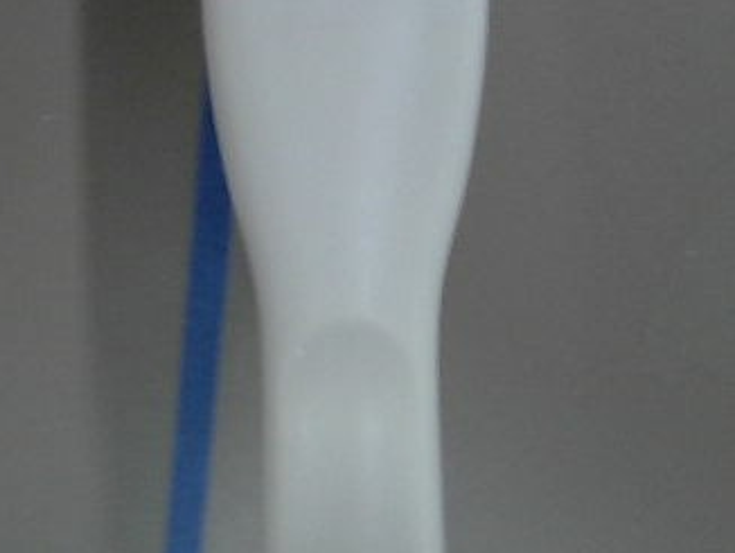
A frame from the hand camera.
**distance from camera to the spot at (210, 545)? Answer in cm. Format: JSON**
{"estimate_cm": 28.7}

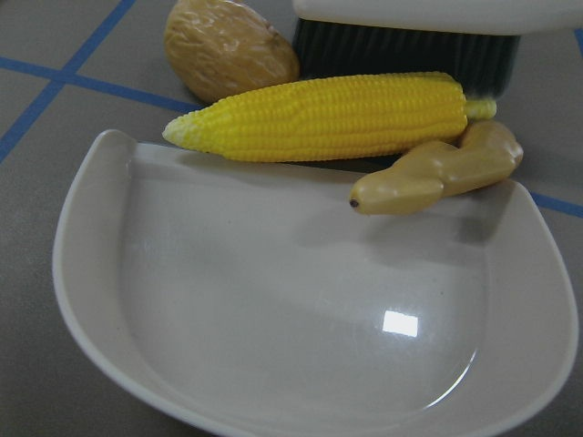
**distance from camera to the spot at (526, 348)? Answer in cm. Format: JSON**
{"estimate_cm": 20.1}

